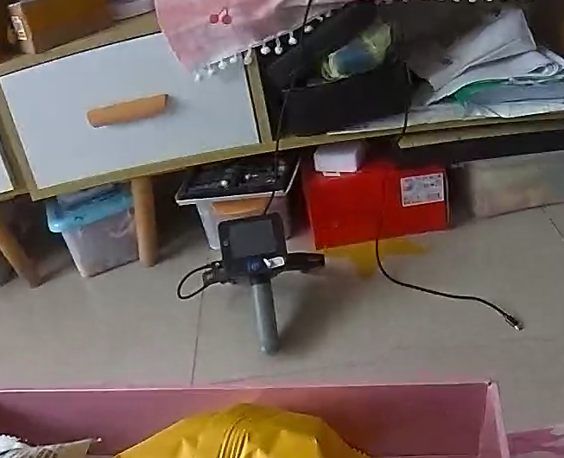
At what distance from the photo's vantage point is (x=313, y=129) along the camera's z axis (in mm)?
944

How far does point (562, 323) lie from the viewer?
80.4 centimetres

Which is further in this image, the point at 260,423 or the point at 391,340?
the point at 391,340

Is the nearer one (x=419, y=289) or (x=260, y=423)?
(x=260, y=423)

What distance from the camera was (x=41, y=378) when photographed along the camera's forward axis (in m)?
0.876

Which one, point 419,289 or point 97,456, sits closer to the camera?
point 97,456

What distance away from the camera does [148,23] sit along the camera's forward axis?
875 mm

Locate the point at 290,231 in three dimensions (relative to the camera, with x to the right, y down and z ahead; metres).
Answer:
(0.014, 0.003, 1.043)

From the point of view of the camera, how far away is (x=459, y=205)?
1057mm

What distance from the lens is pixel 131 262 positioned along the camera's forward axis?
1.102 metres

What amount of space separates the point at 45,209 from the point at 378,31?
653 mm

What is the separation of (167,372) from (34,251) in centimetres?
43.6

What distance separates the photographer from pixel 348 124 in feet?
3.077

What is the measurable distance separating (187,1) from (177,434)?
2.587ft

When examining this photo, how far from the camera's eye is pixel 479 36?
944mm

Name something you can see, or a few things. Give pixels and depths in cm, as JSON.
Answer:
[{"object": "low cabinet", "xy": [123, 116], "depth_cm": 91.2}, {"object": "tiled floor", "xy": [425, 332], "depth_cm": 83.3}, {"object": "box", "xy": [498, 435], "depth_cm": 21.9}, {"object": "yellow bag", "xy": [243, 453], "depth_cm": 18.0}]

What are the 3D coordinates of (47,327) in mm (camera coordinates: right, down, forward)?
(-378, 149, 982)

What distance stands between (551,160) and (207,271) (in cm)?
59.5
